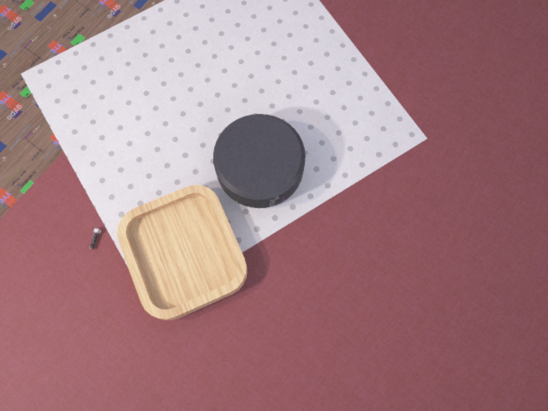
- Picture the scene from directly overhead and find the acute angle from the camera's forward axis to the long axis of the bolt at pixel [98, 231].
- approx. 13°
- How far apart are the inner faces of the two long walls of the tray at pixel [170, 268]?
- approx. 8.2 centimetres
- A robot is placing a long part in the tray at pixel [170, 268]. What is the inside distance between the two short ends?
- approx. 9.1 centimetres
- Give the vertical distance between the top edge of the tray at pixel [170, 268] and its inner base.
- approx. 1.0 centimetres
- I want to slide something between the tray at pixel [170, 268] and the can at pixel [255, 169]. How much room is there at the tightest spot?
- approx. 1.0 centimetres
